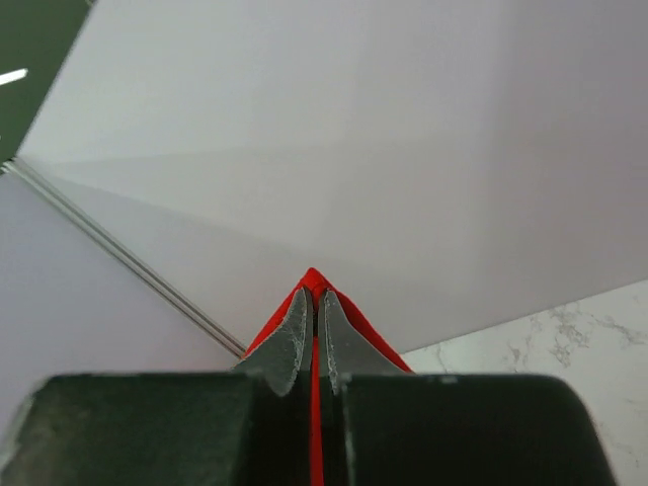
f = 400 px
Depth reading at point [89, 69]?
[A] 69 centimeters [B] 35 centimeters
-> [A]
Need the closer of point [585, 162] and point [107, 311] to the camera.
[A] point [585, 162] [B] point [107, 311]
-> [A]
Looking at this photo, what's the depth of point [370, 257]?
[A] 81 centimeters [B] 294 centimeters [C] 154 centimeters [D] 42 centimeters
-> [A]
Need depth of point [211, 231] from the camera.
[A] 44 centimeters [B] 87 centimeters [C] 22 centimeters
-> [B]
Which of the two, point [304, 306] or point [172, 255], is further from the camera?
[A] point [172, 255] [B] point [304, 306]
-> [A]
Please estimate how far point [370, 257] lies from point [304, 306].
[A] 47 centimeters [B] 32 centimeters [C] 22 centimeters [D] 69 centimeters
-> [D]
